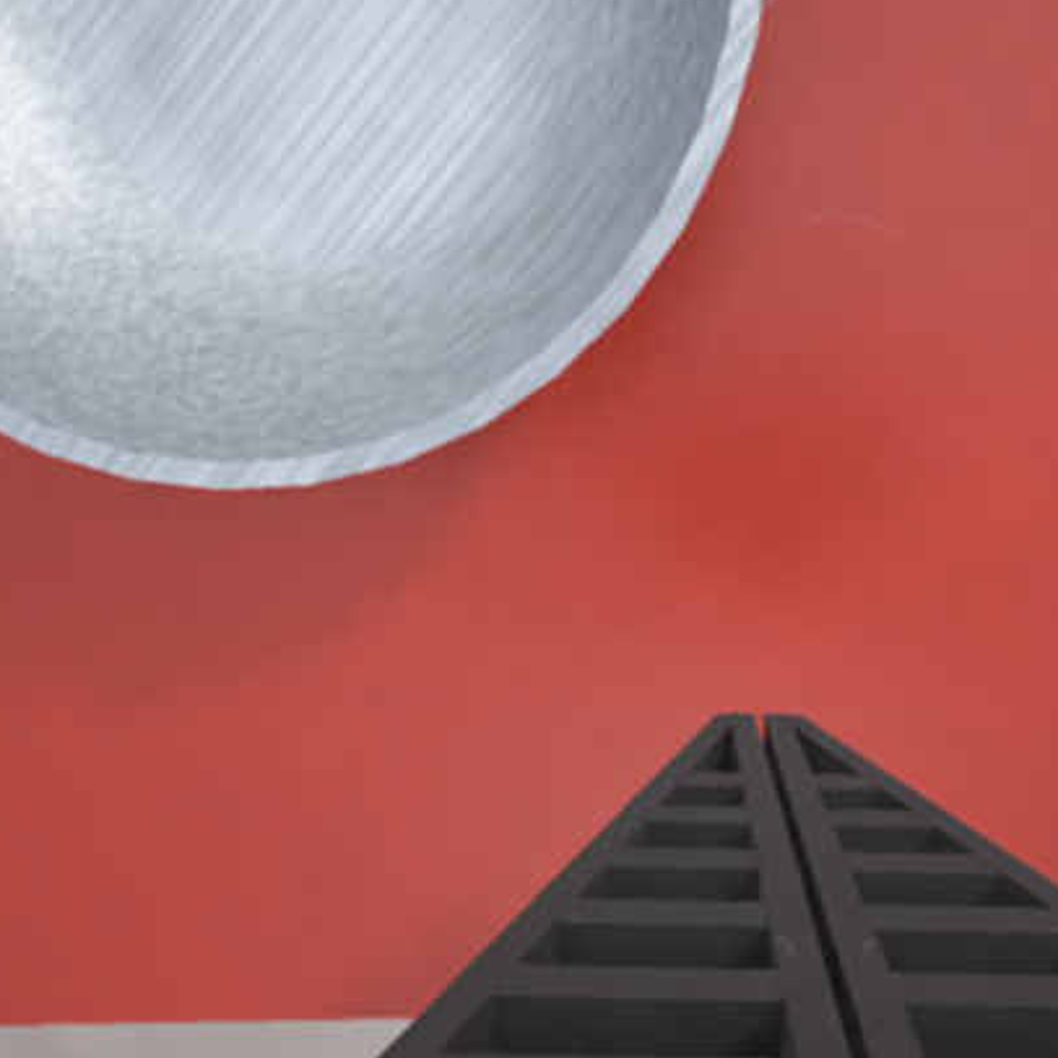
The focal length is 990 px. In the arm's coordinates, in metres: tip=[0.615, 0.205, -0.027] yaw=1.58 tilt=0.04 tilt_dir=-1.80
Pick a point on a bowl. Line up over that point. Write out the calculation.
Bowl: pixel (326, 94)
Going straight down, the gripper lands at: (746, 660)
Error right in the picture ~ -0.060 m
Error up in the picture ~ 0.079 m
Picture right, in the arm's axes = (cos(yaw), sin(yaw)) = (cos(1.58), sin(1.58)) = (-0.009, 1.000)
Picture up, in the arm's axes = (-sin(yaw), cos(yaw)) = (-1.000, -0.009)
Move = error right * picture right + error up * picture up = -0.060 * (-0.009, 1.000) + 0.079 * (-1.000, -0.009) = (-0.078, -0.061) m
New position = tip + move = (0.615, 0.205) + (-0.078, -0.061) = (0.537, 0.144) m
Length of the move = sqrt((-0.078)**2 + (-0.061)**2) = 0.099 m
Lined up already (within 0.02 m)? 0.099 >= 0.02, so no
